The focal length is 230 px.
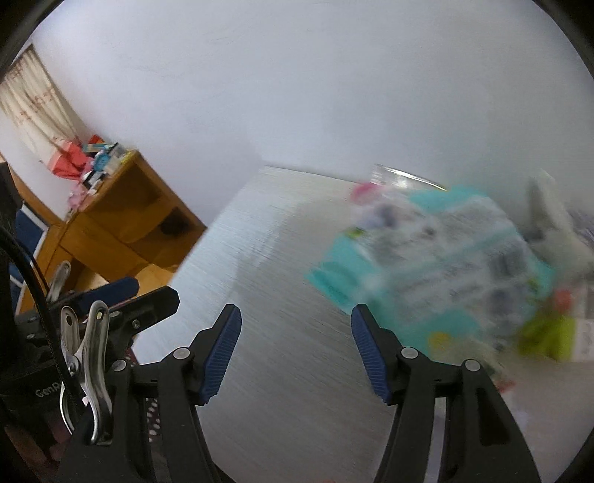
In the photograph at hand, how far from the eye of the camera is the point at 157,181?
0.901 m

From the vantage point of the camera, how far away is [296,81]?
0.206 meters

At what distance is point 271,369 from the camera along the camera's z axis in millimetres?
213

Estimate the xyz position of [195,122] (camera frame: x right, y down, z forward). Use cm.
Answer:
(-20.5, -25.3, 37.3)

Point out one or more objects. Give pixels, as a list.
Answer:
- blurred teal packet (427, 268)

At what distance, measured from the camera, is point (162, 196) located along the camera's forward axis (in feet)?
3.716

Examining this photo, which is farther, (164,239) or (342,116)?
(164,239)

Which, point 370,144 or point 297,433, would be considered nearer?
point 297,433

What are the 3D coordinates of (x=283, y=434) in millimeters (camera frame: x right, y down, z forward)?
(-15, 183, 172)

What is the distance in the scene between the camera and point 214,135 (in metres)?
0.385

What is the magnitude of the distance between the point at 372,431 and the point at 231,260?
0.265 metres

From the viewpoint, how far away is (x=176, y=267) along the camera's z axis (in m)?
1.286

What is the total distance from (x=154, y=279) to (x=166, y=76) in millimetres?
1532

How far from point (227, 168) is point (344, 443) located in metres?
0.526

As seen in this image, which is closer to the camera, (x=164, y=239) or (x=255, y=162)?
(x=255, y=162)

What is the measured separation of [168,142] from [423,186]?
0.630 meters

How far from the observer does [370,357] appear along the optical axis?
8.4 centimetres

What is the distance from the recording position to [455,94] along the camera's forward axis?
0.416 ft
